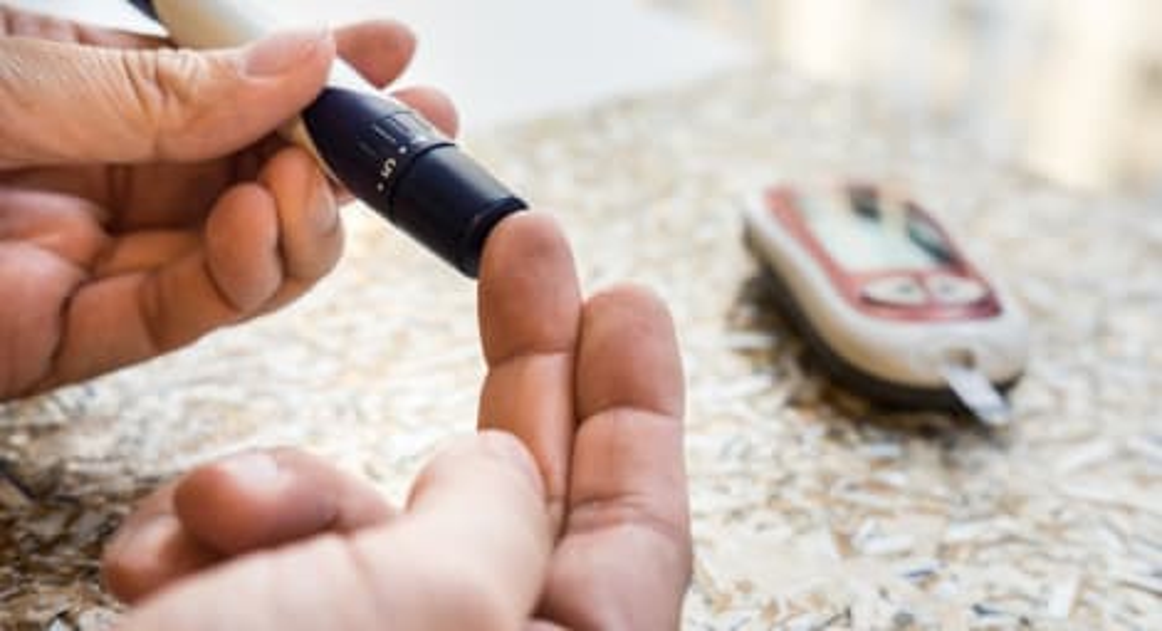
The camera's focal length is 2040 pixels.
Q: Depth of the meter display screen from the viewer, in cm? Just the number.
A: 50.2
